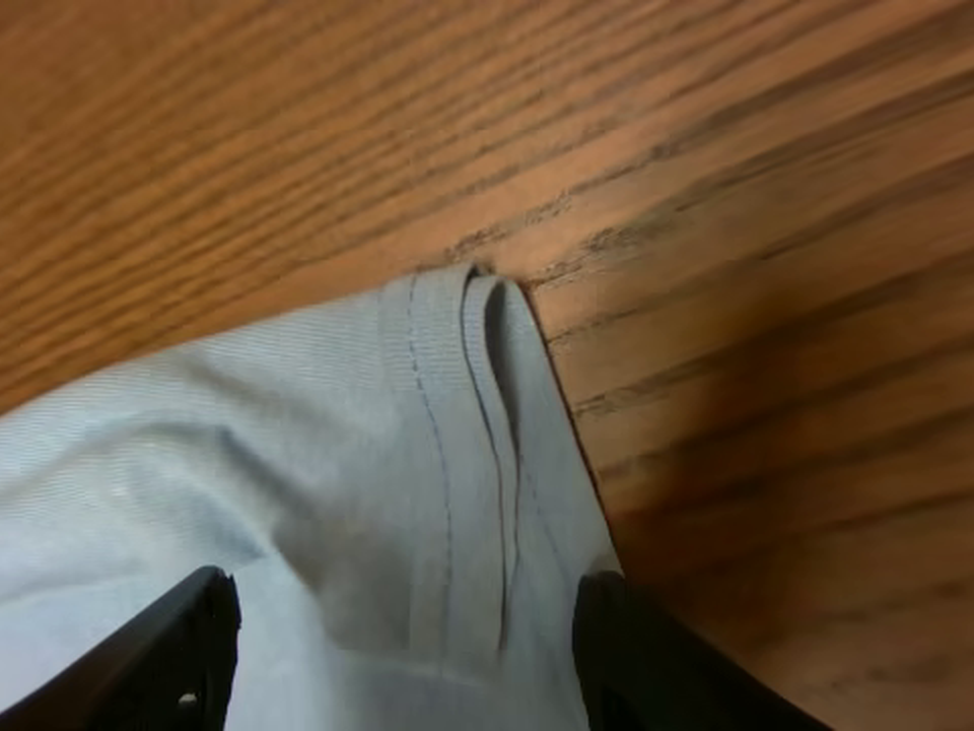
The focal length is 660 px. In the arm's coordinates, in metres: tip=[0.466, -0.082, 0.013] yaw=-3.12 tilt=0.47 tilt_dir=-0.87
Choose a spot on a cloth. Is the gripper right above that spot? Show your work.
Cloth: pixel (331, 453)
Spot straight below the gripper: (440, 556)
Offset right in the image ≈ -0.021 m
Offset up in the image ≈ 0.016 m
Image right, in the arm's axes = (cos(yaw), sin(yaw)) = (cos(-3.12), sin(-3.12)) = (-1.000, -0.022)
Image up, in the arm's axes = (-sin(yaw), cos(yaw)) = (0.022, -1.000)
Move = offset right × image right + offset up × image up = -0.021 × (-1.000, -0.022) + 0.016 × (0.022, -1.000) = (0.021, -0.016) m
Goal = tip + move = (0.466, -0.082) + (0.021, -0.016) = (0.487, -0.098) m
Length of the move = √(0.021² + (-0.016)²) = 0.026 m
Lined up (within 0.02 m)? 0.026 ≥ 0.02, so no
